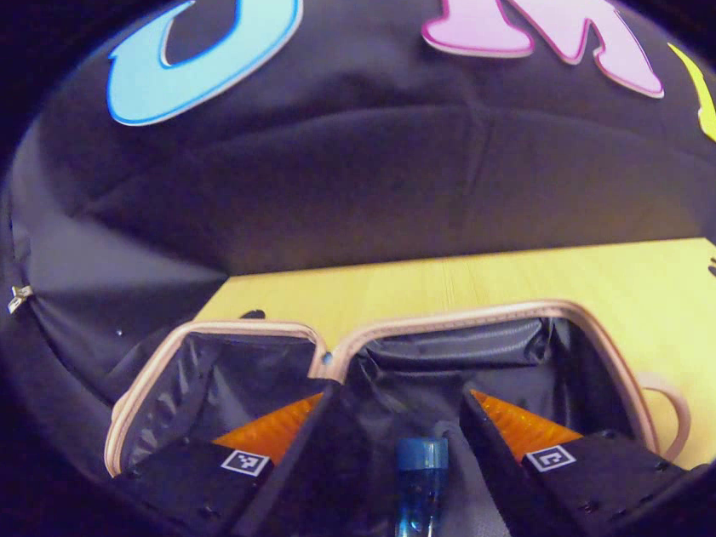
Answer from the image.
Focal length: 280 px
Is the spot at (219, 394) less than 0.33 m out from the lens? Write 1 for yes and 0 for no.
1
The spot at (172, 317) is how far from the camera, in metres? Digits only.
0.480
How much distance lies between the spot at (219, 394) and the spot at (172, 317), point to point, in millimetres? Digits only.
363
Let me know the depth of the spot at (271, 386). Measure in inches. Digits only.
8.8
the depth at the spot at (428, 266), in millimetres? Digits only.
409
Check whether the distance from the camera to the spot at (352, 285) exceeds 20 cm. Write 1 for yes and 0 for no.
1
